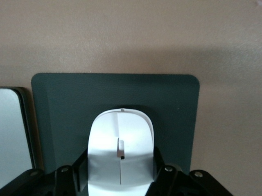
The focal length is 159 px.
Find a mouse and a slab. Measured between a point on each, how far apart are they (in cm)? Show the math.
Mouse: at (120, 151), depth ≈ 13.7 cm
Slab: at (11, 130), depth ≈ 15.4 cm
Difference across the image ≈ 10.9 cm
Depth difference = 15.4 − 13.7 = 1.7 cm
Straight-line distance = √(difference across the image² + depth difference²) = √(10.9² + 1.7²) = 11.0 cm
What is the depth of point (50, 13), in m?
0.137
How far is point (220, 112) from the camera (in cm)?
15.1
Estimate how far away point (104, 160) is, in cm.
13.7
